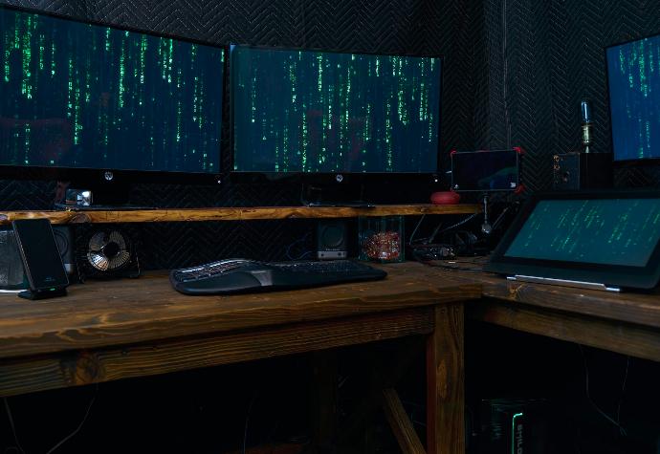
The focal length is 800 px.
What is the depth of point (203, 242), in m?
2.227
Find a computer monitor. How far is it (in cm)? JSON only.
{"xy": [333, 115], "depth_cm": 210.5}
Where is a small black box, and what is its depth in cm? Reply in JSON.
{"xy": [582, 171], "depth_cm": 206.6}
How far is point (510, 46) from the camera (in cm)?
248.7
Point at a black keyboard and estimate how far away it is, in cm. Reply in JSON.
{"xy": [267, 276], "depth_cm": 165.1}
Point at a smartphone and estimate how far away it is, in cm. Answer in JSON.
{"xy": [40, 258], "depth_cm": 163.4}
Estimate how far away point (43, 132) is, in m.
1.771
